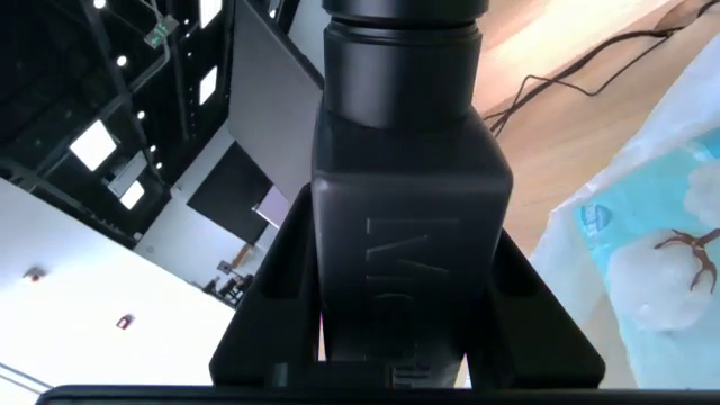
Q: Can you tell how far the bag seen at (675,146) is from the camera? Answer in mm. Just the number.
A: 177
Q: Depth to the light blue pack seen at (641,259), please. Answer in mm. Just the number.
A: 153
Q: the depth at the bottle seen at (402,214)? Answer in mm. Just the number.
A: 65
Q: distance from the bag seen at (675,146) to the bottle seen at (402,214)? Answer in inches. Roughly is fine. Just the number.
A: 7
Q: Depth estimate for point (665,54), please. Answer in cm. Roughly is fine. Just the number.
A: 29
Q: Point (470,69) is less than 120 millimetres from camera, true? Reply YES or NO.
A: YES
